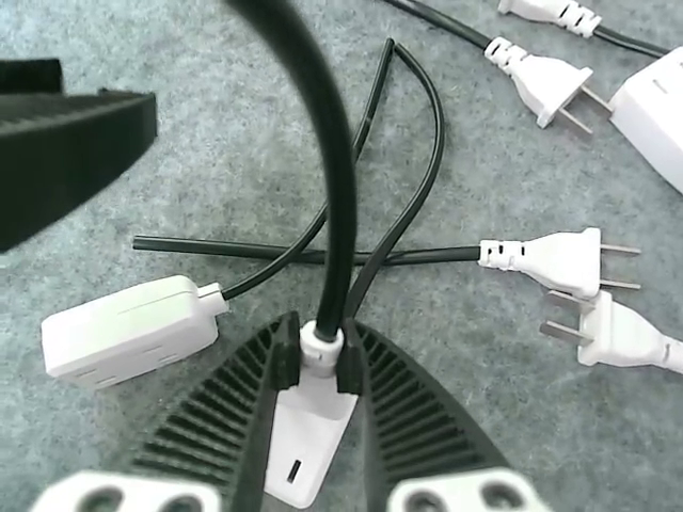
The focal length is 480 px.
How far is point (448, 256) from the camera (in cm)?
17.4
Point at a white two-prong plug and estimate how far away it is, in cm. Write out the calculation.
Pixel: (615, 336)
Edge pixels: (610, 364), (615, 302)
Apparent span = sqrt((615 - 610)^2 + (364 - 302)^2) = 62 px
True span ≈ 2.0 cm
Distance = focal length * true span / apparent span = 480 * 2.0 / 62 = 15.5 cm
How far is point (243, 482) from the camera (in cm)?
7.8
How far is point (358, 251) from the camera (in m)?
0.183
